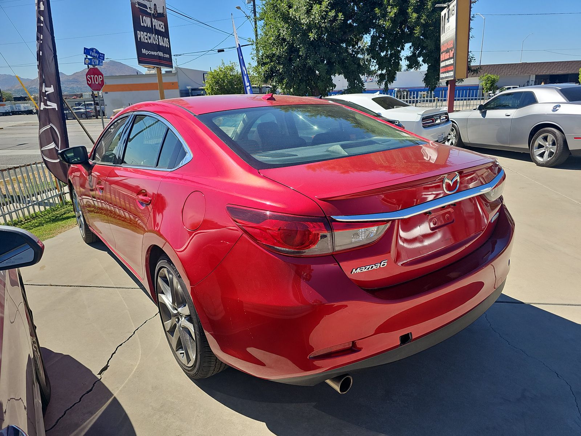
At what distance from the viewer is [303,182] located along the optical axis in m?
1.91

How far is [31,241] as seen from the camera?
1504 millimetres

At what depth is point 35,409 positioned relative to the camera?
1615 millimetres

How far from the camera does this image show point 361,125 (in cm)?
302

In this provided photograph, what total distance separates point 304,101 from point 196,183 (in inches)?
57.5

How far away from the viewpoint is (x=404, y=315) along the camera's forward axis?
188 cm

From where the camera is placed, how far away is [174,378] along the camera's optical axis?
2648mm

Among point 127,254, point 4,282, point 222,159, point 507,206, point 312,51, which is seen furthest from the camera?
point 312,51

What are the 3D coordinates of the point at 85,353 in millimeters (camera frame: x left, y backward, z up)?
(1469, -2957, -972)

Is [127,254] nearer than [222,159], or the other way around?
[222,159]

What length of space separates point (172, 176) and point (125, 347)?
138 centimetres

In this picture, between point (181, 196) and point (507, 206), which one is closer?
point (181, 196)

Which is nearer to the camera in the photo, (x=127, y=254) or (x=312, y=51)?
(x=127, y=254)

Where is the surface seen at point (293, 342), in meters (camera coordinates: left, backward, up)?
(-0.01, -1.81, -0.55)

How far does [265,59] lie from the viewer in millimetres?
18562

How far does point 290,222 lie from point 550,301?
2669 millimetres

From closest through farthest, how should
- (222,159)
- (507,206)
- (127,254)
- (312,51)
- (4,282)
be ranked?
1. (4,282)
2. (222,159)
3. (127,254)
4. (507,206)
5. (312,51)

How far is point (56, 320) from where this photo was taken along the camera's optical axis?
11.2 feet

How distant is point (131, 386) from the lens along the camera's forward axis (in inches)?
102

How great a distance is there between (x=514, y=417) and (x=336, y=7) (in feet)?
60.8

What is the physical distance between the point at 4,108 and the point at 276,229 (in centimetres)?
7451

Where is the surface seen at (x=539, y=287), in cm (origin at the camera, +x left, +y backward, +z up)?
(-213, -354, -59)

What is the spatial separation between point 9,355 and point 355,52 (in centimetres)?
1965
